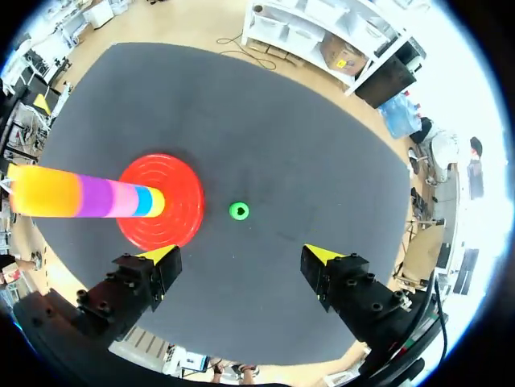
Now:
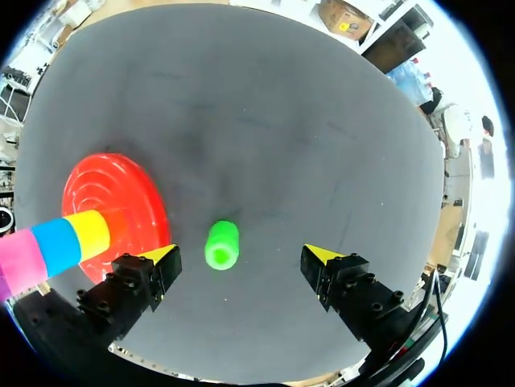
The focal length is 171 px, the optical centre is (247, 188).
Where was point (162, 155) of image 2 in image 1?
[206, 162]
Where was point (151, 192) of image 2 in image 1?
[199, 182]
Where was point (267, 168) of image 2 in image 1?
[266, 176]
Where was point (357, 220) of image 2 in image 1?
[322, 213]
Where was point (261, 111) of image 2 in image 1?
[265, 144]
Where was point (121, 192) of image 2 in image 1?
[180, 178]
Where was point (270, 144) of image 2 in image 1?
[269, 163]
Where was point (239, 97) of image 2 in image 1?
[253, 134]
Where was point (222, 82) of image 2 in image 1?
[244, 124]
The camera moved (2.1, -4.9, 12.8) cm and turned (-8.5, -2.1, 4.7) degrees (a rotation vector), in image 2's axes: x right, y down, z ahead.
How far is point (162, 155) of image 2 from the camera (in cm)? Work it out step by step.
Same point in image 1: (206, 162)
Lens distortion: too large to triangulate
Estimated depth ≈ 15.7 cm
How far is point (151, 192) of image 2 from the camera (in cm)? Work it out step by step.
Same point in image 1: (199, 182)
Lens distortion: too large to triangulate
Estimated depth ≈ 14.9 cm
